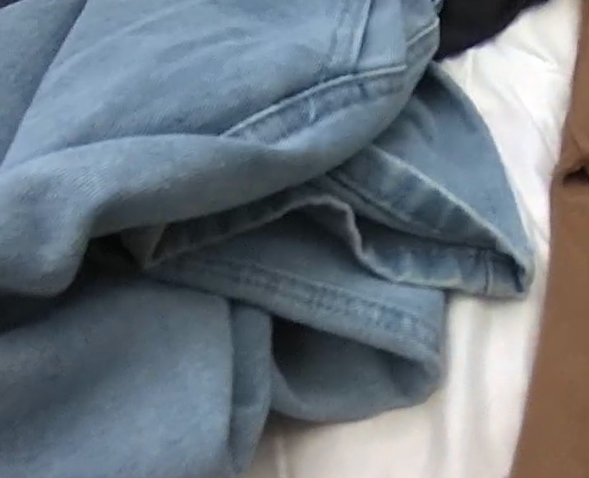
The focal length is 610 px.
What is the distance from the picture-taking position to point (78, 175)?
13.4 cm

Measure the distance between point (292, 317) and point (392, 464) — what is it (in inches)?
2.61

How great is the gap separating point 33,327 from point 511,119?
0.257m

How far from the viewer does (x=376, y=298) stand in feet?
0.694

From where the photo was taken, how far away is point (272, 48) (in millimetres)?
202

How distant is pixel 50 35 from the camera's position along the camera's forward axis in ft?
0.720

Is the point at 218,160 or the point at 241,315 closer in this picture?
the point at 218,160

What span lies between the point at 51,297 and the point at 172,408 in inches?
1.72

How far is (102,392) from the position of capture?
15.0cm

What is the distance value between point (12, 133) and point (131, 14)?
62mm

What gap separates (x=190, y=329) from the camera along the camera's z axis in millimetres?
171

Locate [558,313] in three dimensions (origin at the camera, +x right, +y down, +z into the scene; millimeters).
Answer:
(108, 28, 230)

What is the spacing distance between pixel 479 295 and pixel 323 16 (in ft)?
0.434

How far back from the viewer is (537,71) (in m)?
0.327

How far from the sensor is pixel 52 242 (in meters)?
0.129

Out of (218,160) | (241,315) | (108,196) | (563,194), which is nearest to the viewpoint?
(108,196)

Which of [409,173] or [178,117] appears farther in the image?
[409,173]

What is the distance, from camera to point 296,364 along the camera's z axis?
21.7 centimetres

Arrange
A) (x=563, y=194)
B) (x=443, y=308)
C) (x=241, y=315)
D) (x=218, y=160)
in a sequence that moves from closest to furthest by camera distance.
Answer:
1. (x=218, y=160)
2. (x=241, y=315)
3. (x=443, y=308)
4. (x=563, y=194)

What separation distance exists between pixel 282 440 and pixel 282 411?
0.018m

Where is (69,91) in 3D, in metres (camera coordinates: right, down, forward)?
(-0.071, -0.048, 0.177)

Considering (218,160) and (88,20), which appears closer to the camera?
(218,160)

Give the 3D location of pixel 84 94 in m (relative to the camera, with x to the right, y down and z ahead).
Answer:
(-0.064, -0.045, 0.172)
